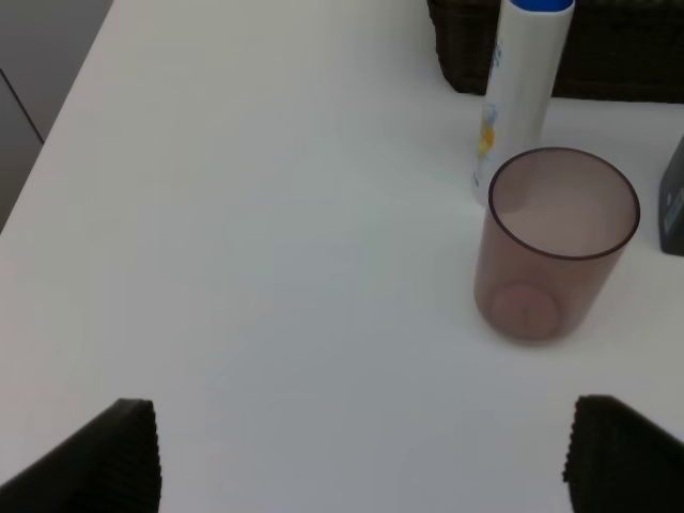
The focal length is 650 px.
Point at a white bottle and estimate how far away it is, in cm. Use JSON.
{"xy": [532, 26], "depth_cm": 35.0}
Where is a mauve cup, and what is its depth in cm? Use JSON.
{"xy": [561, 221], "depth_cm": 36.9}
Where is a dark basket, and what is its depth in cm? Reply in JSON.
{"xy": [623, 53], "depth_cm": 45.9}
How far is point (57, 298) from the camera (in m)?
0.417
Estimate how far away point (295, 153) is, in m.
0.481
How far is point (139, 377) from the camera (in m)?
0.381
